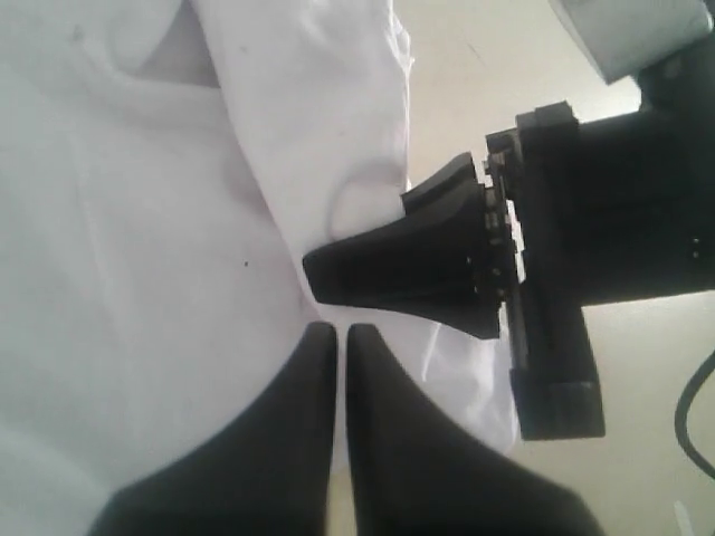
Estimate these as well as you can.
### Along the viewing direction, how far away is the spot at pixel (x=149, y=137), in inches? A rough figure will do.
Approximately 11 inches.

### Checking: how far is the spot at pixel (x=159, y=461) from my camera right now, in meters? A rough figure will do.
Roughly 0.24 meters.

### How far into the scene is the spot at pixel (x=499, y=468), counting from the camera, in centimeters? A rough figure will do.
6 centimeters.

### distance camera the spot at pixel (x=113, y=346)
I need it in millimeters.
I'd say 246 millimeters.

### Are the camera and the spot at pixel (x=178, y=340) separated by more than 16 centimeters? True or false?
True.

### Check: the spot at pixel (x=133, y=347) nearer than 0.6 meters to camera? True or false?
True.

